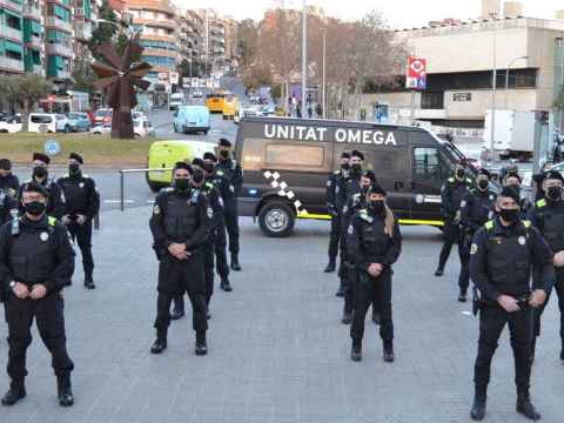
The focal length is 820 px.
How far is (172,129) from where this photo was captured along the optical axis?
212 feet

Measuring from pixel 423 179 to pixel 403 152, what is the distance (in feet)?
2.14

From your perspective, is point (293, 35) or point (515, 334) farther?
point (293, 35)

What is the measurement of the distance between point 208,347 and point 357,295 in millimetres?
1668

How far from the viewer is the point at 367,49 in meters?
59.8

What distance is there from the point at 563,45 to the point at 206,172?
2558 inches

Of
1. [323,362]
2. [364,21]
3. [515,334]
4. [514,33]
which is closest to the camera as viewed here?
[515,334]

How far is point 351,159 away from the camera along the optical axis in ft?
38.6

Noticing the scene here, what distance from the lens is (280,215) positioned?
16250 mm

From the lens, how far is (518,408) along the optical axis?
6585 mm

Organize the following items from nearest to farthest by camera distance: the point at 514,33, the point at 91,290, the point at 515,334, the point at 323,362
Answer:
the point at 515,334, the point at 323,362, the point at 91,290, the point at 514,33

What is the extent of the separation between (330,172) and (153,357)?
28.3 feet

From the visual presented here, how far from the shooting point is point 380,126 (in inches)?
635

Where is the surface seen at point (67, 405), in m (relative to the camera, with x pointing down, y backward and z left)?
(1.55, -6.57, 1.71)

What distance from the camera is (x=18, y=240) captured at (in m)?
6.46

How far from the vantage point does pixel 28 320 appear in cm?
645

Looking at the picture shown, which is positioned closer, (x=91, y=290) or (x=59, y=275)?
(x=59, y=275)

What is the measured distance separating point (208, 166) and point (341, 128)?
5679mm

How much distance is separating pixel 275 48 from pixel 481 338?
56185mm

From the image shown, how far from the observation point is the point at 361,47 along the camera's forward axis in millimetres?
59633

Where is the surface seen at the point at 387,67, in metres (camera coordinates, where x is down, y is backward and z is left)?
(-10.82, -62.01, -7.90)

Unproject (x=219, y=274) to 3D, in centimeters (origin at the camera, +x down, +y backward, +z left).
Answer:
(88, -1151, 88)

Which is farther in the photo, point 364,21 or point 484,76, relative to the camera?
point 484,76
